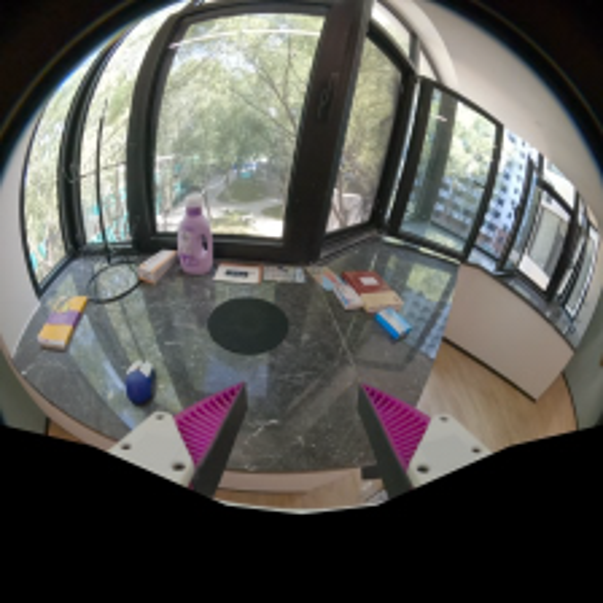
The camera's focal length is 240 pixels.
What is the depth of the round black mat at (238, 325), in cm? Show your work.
Physical size ≈ 21.2 cm
Opposite edges: (208, 325), (286, 325)
Apparent size = 286 - 208 = 78 px
Distance = focal length · physical size / apparent size = 240 · 21.2 / 78 = 65.2 cm
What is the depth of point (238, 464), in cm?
33.0
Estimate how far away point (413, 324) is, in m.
0.737
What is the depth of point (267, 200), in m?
0.793
